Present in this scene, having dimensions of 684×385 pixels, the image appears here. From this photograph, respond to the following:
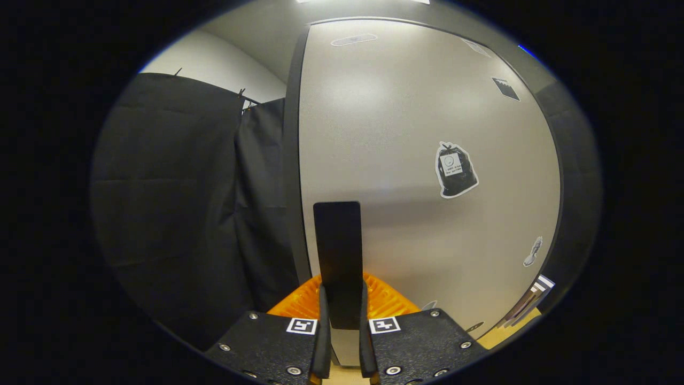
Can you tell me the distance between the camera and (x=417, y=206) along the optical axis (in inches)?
5.30

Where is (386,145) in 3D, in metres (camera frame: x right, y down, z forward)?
(0.033, -0.050, 0.134)

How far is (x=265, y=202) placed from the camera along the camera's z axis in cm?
80.3

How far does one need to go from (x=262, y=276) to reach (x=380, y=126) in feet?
3.211

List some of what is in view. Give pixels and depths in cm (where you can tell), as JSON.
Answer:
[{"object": "grey cabinet door", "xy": [417, 134]}, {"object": "black bag", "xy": [456, 170]}, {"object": "dark frame strip", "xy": [292, 160]}, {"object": "flat black handle", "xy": [336, 240], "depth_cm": 11.0}]

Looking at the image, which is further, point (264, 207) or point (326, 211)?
point (264, 207)

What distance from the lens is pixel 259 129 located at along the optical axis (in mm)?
784

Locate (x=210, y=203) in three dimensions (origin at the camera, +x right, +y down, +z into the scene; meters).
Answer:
(-0.690, 0.023, 0.698)

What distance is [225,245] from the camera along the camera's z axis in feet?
2.417

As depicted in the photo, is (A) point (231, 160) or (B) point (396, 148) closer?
(B) point (396, 148)

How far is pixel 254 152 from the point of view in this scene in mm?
802

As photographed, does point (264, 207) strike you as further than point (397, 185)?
Yes

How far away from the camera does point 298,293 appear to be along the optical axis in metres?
0.101

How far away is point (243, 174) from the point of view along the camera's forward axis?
2.725ft

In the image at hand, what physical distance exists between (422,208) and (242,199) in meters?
0.938

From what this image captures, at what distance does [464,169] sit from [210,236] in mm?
987

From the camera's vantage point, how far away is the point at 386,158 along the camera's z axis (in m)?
0.135

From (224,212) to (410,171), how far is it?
952mm
